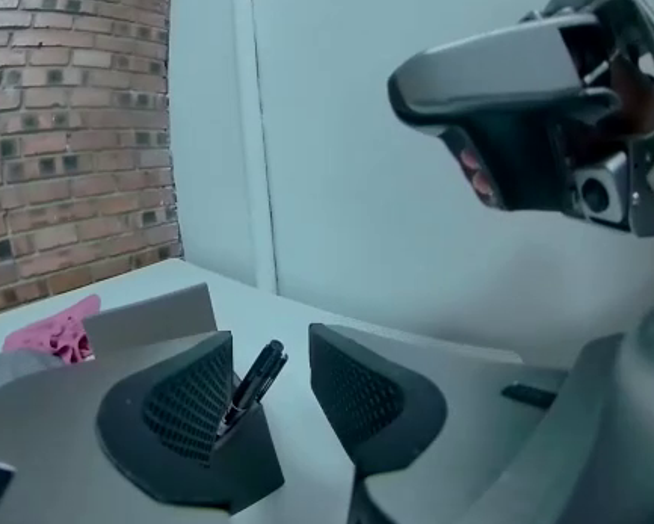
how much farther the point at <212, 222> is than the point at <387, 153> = 226 mm.
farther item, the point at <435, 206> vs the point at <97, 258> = The point at <97, 258>.
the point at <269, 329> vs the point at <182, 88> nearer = The point at <269, 329>.
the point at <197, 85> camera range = 408 mm.
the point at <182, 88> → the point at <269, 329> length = 672 mm.
